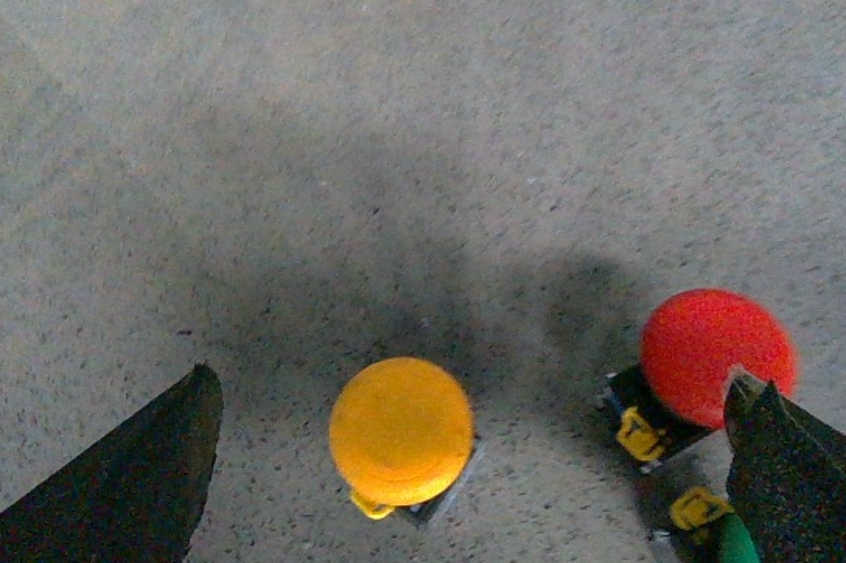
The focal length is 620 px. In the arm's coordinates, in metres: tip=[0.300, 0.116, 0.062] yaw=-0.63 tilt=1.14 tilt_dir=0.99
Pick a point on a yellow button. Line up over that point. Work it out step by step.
Yellow button: at (400, 431)
Going straight down, the gripper lands at: (467, 544)
Offset right in the picture ≈ -0.015 m
Offset up in the picture ≈ 0.012 m
Picture right, in the arm's axes = (cos(yaw), sin(yaw)) = (cos(-0.63), sin(-0.63)) = (0.808, -0.589)
Picture up, in the arm's axes = (-sin(yaw), cos(yaw)) = (0.589, 0.808)
Move = offset right × picture right + offset up × picture up = -0.015 × (0.808, -0.589) + 0.012 × (0.589, 0.808) = (-0.005, 0.019) m
New position = tip + move = (0.300, 0.116) + (-0.005, 0.019) = (0.295, 0.135) m
Distance to move = √((-0.005)² + 0.019²) = 0.01965 m
Lined up already (within 0.02 m)? 0.01965 < 0.02, so yes
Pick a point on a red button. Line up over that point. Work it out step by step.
Red button: at (716, 358)
Going straight down, the gripper lands at: (467, 544)
Offset right in the picture ≈ 0.068 m
Offset up in the picture ≈ 0.034 m
Picture right, in the arm's axes = (cos(yaw), sin(yaw)) = (cos(-0.63), sin(-0.63)) = (0.808, -0.589)
Picture up, in the arm's axes = (-sin(yaw), cos(yaw)) = (0.589, 0.808)
Move = offset right × picture right + offset up × picture up = 0.068 × (0.808, -0.589) + 0.034 × (0.589, 0.808) = (0.075, -0.013) m
New position = tip + move = (0.300, 0.116) + (0.075, -0.013) = (0.375, 0.103) m
Distance to move = √(0.075² + (-0.013)²) = 0.076 m
Lined up already (within 0.02 m)? 0.076 ≥ 0.02, so no
